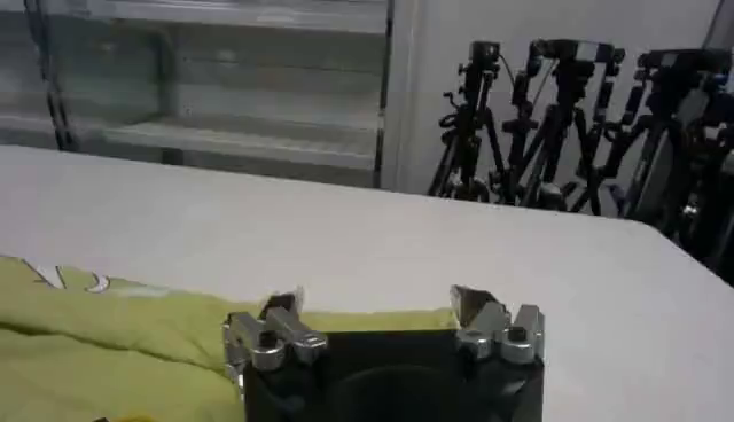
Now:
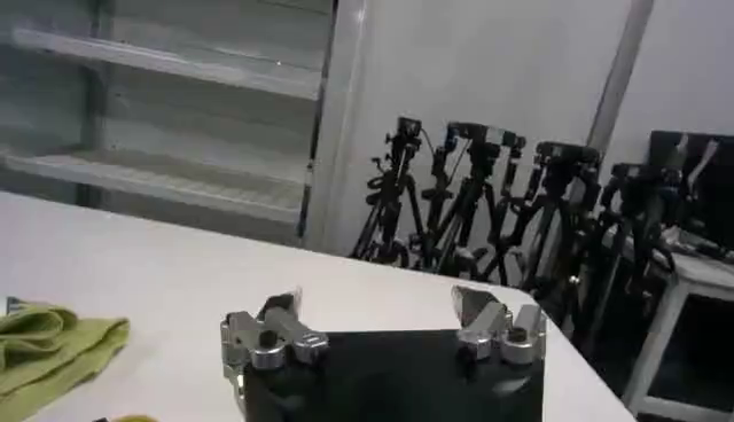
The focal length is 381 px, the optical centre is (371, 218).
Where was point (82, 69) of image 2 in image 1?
[150, 36]
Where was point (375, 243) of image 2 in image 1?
[452, 185]
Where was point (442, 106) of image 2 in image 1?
[518, 26]
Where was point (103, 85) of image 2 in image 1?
[171, 50]
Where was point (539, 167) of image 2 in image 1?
[641, 85]
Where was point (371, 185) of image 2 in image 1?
[443, 123]
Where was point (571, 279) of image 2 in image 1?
[686, 208]
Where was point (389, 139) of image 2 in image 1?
[462, 70]
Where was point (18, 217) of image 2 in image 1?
[121, 179]
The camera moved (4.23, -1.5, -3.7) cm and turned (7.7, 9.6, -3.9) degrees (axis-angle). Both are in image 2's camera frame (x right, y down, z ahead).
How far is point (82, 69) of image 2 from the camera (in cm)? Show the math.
In image 1: (150, 36)
Lens distortion: small
Corrected for the turn = (150, 36) rotated by (-7.7, -9.6, 3.9) degrees = (84, 61)
Disparity in y = 61 − 69 = -8 px, too small to triangulate
Depth ≈ 135.3 cm
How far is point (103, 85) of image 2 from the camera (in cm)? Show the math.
In image 1: (171, 50)
Lens distortion: small
Corrected for the turn = (171, 50) rotated by (-7.7, -9.6, 3.9) degrees = (106, 78)
Disparity in y = 78 − 85 = -7 px, too small to triangulate
Depth ≈ 141.9 cm
